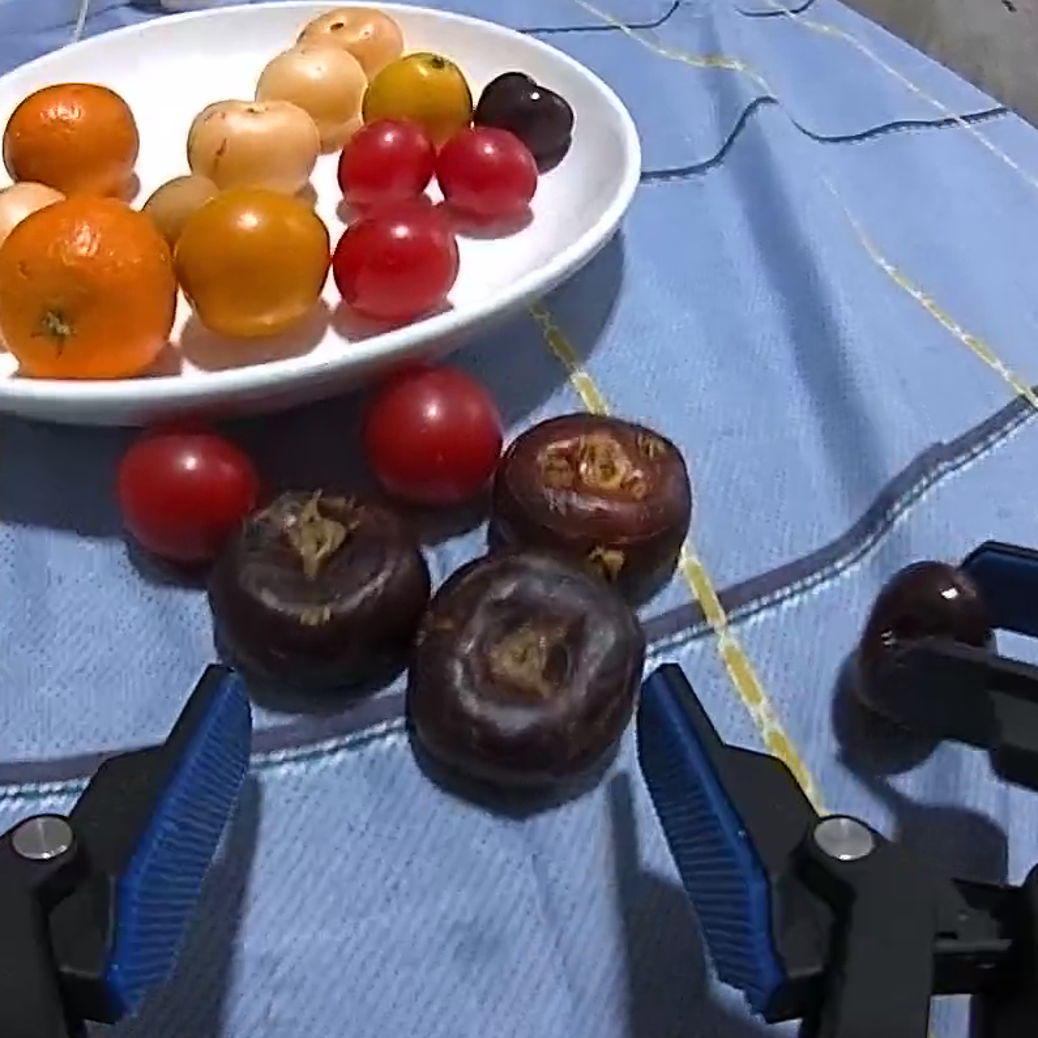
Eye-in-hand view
The width of the red tomato seen at (x=435, y=432) is 2.8 cm.
The estimated depth of the white plate from the camera is 30.1 cm.
The straight-line distance between the red tomato seen at (x=435, y=432) and the white plate seen at (x=188, y=62) is 24.6 cm.
The camera is separated from the red tomato seen at (x=435, y=432) by 16.2 cm.
